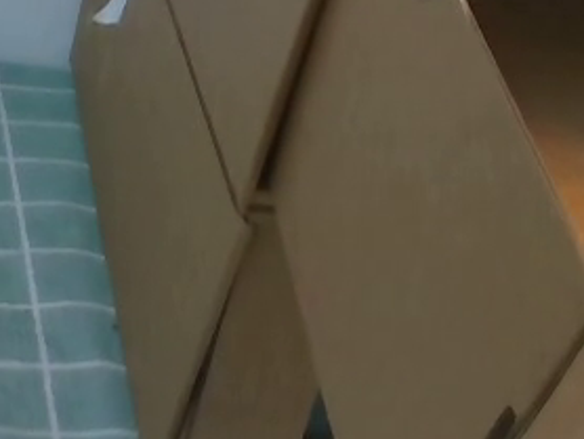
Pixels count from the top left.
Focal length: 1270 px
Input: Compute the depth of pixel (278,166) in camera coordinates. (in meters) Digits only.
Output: 0.419
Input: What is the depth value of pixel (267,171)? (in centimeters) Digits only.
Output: 42.9
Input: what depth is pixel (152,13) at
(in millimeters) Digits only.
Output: 570
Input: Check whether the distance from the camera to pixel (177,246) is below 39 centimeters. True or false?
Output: false
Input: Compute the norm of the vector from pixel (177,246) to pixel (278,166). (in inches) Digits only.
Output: 3.6
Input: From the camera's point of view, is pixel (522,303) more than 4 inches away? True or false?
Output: true
